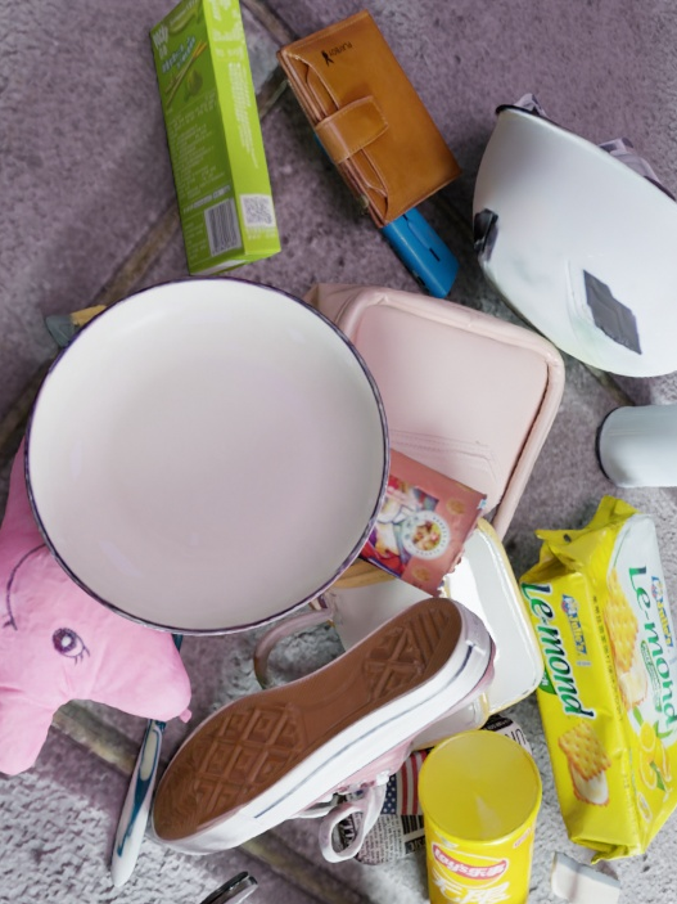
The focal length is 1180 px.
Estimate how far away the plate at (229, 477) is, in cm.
63.6
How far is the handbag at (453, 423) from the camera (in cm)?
79.9
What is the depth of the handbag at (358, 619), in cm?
77.2
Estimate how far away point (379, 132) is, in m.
0.777
